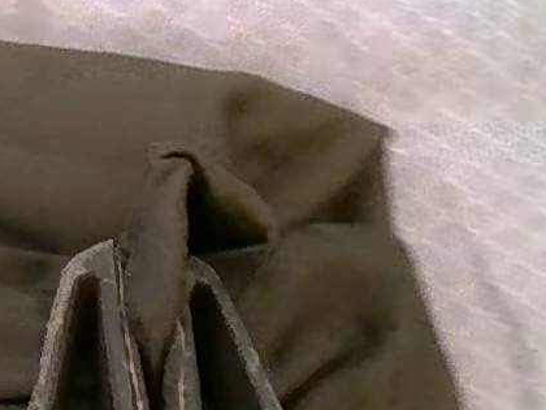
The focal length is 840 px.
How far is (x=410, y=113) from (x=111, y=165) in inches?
2.78

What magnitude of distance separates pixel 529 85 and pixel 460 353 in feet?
0.201

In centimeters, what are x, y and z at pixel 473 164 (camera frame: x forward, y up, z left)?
(19.4, 0.8, -4.0)

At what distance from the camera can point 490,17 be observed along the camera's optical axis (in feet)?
0.672

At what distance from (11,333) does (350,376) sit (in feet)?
0.203

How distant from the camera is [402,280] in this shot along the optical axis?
0.166 metres

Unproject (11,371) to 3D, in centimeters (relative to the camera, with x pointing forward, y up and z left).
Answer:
(14.3, -3.0, 4.6)

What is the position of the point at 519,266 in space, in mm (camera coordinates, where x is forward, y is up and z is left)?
(187, -13, -48)

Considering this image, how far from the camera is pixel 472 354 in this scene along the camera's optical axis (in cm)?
18.0

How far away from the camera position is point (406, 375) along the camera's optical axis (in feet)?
0.522

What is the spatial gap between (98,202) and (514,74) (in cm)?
9.8

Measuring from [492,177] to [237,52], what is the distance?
60 millimetres

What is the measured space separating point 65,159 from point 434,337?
7.6cm

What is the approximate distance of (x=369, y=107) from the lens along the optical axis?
194 millimetres

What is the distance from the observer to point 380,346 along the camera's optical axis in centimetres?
16.0

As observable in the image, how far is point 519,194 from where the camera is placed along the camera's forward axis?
0.634ft

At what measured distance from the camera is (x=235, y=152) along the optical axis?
0.534 ft

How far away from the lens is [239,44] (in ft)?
0.634
